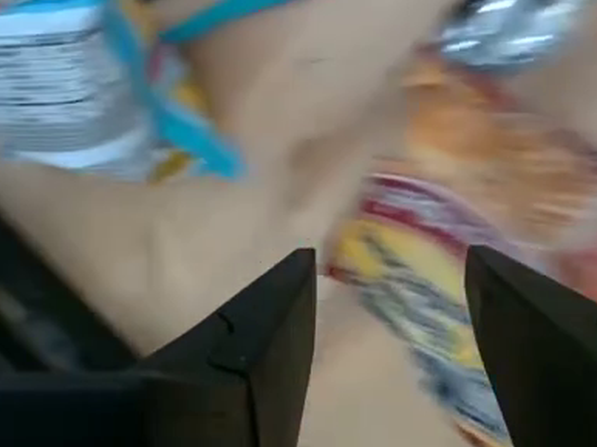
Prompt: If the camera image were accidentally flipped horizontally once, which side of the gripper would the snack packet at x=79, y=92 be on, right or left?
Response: Right.

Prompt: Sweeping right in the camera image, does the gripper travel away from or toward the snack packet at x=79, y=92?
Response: Away from.

